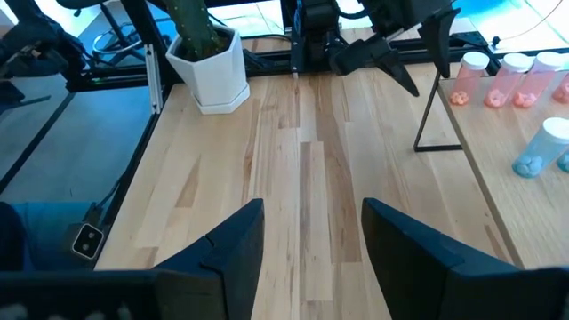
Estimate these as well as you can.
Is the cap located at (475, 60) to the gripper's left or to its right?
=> I'd say right.
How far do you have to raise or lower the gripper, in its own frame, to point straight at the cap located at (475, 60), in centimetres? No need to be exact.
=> The up/down move of the end effector in its own frame that lines it up with the cap located at (475, 60) is 5 cm up.
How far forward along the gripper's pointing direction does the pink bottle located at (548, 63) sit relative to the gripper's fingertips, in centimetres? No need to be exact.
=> Approximately 23 cm.
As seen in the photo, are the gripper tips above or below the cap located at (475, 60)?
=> The gripper tips appear below the cap located at (475, 60) in the photo.
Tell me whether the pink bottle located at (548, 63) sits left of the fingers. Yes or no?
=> No
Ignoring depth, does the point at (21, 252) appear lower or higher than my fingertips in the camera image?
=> The point at (21, 252) is lower in the camera image.
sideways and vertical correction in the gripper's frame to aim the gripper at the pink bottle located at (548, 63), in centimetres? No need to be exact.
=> Move the gripper 26 cm to the right and 4 cm up.
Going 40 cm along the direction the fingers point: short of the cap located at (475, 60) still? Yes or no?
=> No
